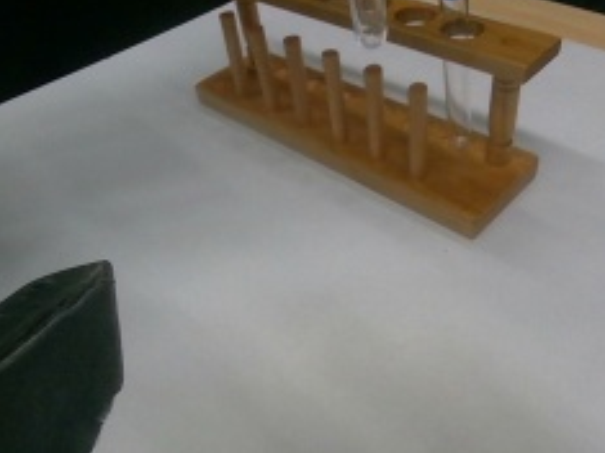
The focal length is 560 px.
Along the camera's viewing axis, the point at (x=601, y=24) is 48.5 cm out.
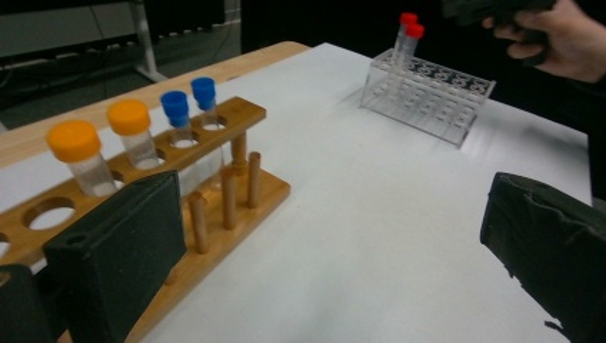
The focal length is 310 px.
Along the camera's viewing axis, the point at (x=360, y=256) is 26.7 cm out.
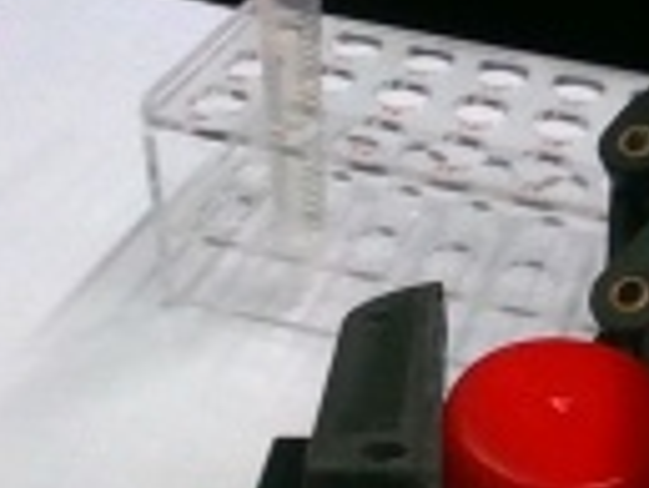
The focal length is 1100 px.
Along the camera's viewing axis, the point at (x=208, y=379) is 33.3 cm out.
